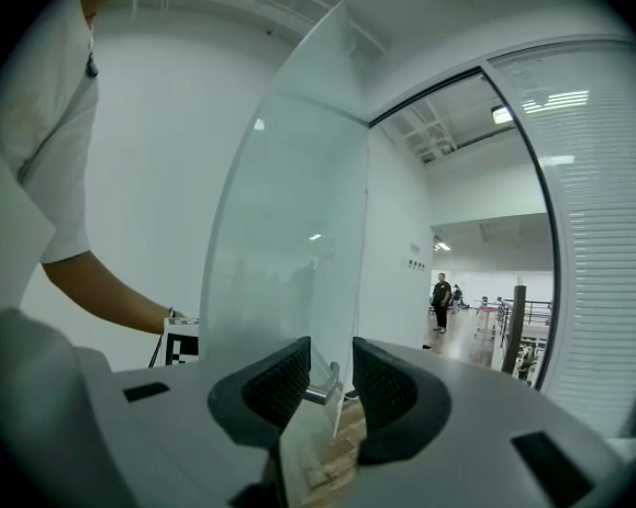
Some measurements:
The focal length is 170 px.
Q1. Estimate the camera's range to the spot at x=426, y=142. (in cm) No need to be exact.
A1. 198 cm.

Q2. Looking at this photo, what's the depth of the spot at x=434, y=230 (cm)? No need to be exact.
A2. 235 cm.

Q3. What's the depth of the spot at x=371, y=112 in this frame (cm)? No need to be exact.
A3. 105 cm.

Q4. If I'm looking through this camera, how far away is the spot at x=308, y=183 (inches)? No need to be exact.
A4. 42 in.

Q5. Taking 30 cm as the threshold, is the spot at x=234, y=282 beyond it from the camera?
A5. Yes.

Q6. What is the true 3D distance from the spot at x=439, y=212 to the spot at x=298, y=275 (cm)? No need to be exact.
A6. 249 cm.

